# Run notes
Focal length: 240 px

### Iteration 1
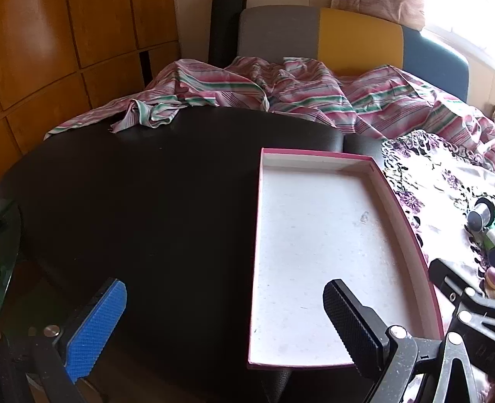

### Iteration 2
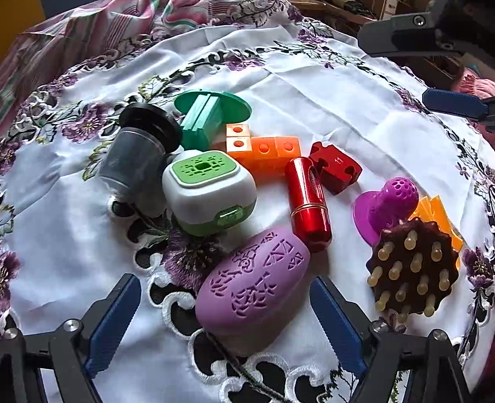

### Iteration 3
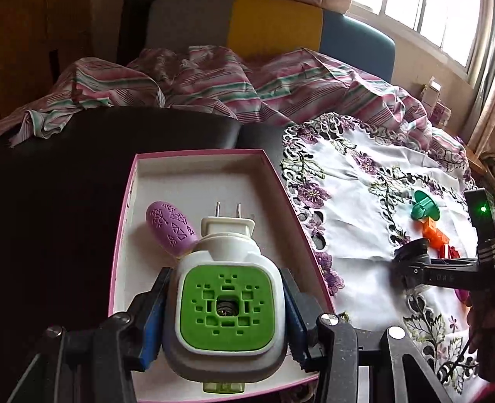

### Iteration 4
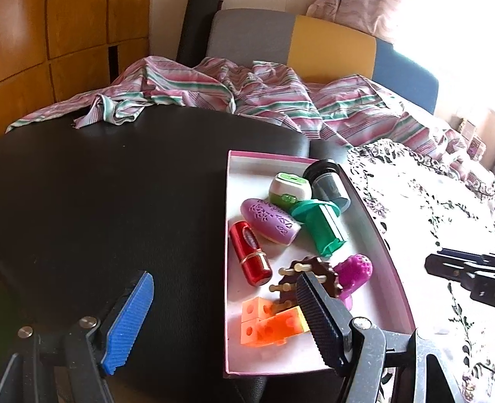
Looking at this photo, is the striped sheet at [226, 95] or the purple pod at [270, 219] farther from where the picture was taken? striped sheet
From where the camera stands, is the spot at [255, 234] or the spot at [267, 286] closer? spot at [267, 286]
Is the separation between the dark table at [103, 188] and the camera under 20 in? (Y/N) Y
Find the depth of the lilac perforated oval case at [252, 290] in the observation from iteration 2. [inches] 4.6
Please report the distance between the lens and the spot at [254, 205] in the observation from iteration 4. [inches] 10.7
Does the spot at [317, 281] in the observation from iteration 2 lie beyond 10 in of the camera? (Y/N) N
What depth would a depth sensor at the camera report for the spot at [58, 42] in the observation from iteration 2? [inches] 11.2
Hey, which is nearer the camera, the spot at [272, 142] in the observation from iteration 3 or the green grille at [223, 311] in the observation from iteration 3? green grille at [223, 311] in the observation from iteration 3
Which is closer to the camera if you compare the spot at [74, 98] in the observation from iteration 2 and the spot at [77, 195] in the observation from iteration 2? spot at [77, 195] in the observation from iteration 2
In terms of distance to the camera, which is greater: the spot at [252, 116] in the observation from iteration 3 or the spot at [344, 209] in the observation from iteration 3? spot at [252, 116] in the observation from iteration 3
